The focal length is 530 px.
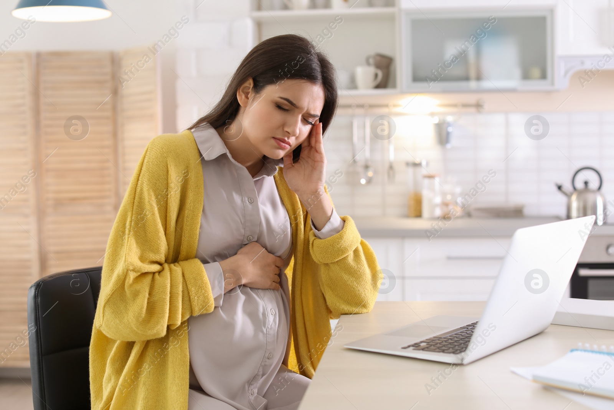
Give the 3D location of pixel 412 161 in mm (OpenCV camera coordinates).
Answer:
(600, -248, 3020)

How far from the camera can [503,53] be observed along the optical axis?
2668 mm

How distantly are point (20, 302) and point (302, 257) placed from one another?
90.2 inches

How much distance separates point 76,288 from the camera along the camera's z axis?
1152 millimetres

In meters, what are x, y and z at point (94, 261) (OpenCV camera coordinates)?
(-1.14, 0.30, 2.86)

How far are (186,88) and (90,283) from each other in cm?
178

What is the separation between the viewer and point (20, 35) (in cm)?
307

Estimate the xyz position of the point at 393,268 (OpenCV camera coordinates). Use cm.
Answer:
(41, 30, 252)

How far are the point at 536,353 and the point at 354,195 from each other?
2.20 metres

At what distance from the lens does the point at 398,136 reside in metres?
3.01

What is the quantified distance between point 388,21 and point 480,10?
0.52 metres

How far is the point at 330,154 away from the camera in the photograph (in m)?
3.01

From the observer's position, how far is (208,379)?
1.05 m

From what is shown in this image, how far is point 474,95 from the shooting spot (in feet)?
9.56

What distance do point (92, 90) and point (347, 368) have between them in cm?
250

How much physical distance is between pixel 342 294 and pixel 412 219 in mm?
1760

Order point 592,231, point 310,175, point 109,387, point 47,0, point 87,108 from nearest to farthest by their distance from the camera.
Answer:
point 109,387, point 310,175, point 47,0, point 592,231, point 87,108

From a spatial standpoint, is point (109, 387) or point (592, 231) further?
point (592, 231)

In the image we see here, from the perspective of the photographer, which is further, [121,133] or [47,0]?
[121,133]

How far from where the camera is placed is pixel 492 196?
2982 millimetres

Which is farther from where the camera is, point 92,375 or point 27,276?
point 27,276

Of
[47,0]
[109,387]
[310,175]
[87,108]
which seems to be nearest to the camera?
[109,387]

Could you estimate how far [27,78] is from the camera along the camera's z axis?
2.84 m
